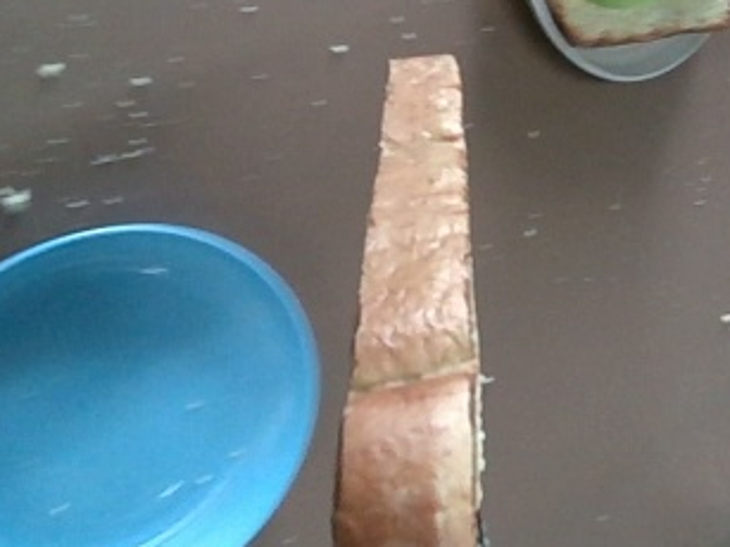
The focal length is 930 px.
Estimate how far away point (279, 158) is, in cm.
46.3
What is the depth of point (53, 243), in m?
0.38
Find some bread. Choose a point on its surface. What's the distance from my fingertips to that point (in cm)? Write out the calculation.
Where the fingertips would meet: at (420, 543), depth: about 16.4 cm
Bread: at (410, 441), depth: about 12.7 cm
Ahead = object depth - fingertip depth = 12.7 - 16.4 = -3.7 cm
Right of the fingertips: about 0.1 cm
Down from the fingertips: about -2.8 cm
Straight-line distance = sqrt(ahead^2 + right^2 + down^2) = sqrt((-3.7)^2 + 0.1^2 + (-2.8)^2) = 4.6 cm
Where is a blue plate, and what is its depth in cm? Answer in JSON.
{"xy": [86, 429], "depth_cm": 42.7}
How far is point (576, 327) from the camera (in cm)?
63.4
